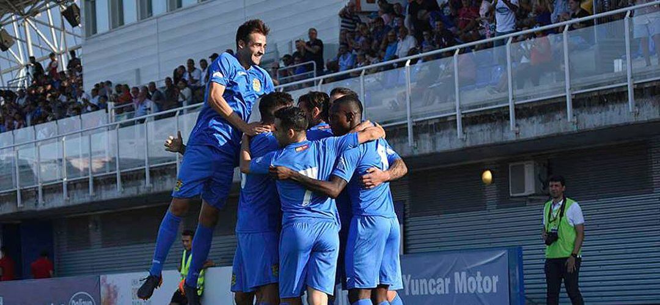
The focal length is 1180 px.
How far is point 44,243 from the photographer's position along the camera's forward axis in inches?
1256

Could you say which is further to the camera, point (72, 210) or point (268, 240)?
point (72, 210)

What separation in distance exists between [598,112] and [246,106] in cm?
892

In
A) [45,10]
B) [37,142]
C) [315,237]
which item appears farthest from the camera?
[45,10]

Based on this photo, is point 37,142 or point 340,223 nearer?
point 340,223

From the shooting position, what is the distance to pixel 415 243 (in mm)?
22781

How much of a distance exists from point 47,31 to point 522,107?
41215mm

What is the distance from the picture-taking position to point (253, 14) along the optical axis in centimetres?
3044

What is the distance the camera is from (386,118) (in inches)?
793

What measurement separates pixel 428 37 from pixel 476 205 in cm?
330

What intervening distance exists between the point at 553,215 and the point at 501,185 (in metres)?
5.83

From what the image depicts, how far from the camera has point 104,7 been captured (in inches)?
1390

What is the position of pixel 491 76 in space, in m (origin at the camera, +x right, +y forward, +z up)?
(2.54, 18.50, 1.19)

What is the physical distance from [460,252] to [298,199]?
22.1ft

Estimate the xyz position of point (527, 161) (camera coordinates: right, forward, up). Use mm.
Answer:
(3448, 20625, -155)

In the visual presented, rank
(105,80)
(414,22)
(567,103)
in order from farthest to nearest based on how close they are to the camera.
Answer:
1. (105,80)
2. (414,22)
3. (567,103)

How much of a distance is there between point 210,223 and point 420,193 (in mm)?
13081

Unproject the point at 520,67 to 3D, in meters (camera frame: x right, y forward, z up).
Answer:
(2.90, 17.98, 1.30)

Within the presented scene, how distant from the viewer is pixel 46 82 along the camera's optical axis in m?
35.3

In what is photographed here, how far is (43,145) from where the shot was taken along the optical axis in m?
27.1

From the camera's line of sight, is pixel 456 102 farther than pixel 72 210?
No

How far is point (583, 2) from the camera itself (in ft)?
59.1

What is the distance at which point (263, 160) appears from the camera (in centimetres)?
891
